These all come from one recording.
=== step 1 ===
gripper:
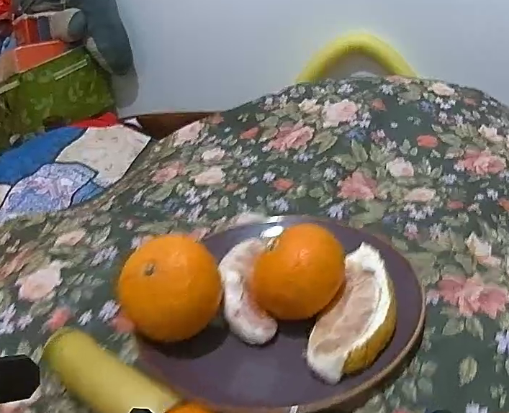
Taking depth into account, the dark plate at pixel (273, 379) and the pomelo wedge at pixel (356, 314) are 63 mm apart.
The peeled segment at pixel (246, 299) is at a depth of 287 mm.
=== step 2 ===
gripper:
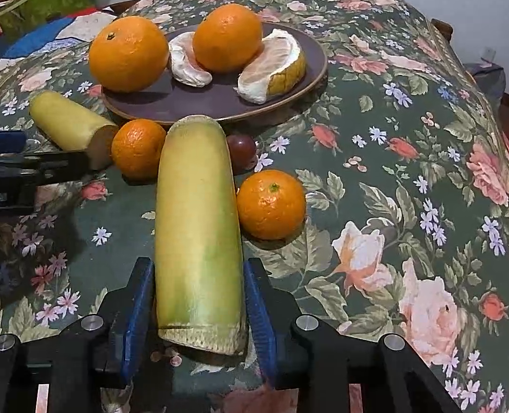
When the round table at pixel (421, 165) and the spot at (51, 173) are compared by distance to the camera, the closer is the spot at (51, 173).
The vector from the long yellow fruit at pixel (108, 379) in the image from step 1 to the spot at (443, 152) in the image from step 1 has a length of 473 mm.
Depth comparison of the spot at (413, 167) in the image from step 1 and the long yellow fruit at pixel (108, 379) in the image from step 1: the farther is the spot at (413, 167) in the image from step 1.
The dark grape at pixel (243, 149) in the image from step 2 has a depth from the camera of 161 mm.
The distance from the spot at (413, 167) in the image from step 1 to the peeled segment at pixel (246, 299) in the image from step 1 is 323 mm.
